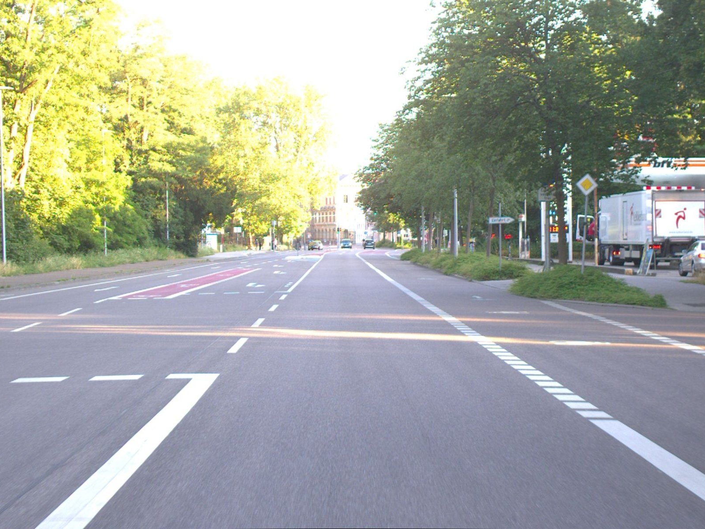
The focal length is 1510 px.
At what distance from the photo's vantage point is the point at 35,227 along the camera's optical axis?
2909 inches

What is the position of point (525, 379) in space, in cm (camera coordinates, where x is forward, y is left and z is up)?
(1649, -189, -124)

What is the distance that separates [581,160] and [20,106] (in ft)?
149

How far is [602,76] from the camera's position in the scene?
127 ft

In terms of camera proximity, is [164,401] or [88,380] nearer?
[164,401]

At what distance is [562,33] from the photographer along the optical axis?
3994 cm

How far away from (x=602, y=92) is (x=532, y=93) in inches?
105

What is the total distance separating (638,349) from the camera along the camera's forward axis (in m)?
21.0

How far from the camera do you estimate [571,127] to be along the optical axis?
41.7 m

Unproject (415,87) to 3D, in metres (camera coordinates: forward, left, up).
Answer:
(41.58, -1.75, 4.83)

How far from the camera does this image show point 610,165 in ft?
126

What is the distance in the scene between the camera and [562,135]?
130 ft

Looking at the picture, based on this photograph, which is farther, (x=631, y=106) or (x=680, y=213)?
(x=680, y=213)

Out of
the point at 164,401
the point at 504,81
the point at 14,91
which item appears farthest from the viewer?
the point at 14,91

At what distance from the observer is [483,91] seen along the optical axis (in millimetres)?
37642

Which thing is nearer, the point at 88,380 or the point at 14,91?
the point at 88,380

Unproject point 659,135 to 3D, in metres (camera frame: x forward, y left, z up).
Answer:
(41.73, -8.49, 3.53)

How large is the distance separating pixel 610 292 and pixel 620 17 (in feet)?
26.8

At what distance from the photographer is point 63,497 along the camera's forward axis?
8942 mm

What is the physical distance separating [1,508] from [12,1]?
6050 cm

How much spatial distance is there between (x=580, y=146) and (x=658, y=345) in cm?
2048

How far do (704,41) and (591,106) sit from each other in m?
3.54

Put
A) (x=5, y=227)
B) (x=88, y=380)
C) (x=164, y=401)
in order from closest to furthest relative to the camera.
(x=164, y=401) → (x=88, y=380) → (x=5, y=227)
